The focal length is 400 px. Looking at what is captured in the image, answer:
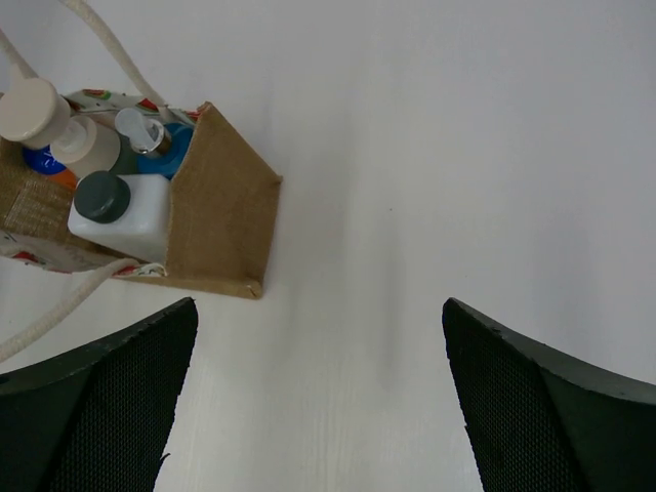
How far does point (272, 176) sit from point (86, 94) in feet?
0.59

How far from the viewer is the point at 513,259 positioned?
377mm

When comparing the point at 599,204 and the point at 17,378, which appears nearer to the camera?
the point at 17,378

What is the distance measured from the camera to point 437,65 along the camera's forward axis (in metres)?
0.45

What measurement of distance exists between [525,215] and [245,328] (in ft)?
0.98

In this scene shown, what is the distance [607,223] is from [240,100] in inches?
16.44

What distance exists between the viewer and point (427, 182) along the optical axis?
0.41 meters

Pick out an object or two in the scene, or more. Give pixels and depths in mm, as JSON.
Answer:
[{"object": "white bottle", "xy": [128, 218], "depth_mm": 278}, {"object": "beige cap", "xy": [87, 146], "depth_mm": 300}, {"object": "bag", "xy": [222, 205], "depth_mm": 353}]

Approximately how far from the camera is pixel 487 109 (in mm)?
423

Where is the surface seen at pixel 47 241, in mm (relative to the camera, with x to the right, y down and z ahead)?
(-260, -7, 368)

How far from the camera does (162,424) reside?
0.12 meters

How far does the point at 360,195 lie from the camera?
16.76 inches

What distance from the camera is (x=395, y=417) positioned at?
1.187ft

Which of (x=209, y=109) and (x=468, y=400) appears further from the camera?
(x=209, y=109)

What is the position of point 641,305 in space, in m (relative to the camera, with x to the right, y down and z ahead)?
(0.272, 0.049, 0.345)

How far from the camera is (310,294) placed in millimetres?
408

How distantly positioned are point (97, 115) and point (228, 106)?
0.536 feet

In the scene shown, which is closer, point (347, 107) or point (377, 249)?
point (377, 249)
